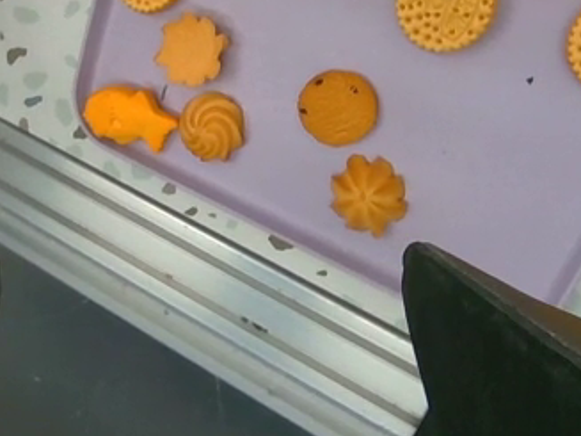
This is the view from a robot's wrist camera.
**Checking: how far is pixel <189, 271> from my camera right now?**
45.0 centimeters.

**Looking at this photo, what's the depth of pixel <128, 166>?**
44.6 centimeters.

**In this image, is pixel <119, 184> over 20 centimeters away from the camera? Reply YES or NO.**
YES.

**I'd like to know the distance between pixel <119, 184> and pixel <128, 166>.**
1.5 centimeters.

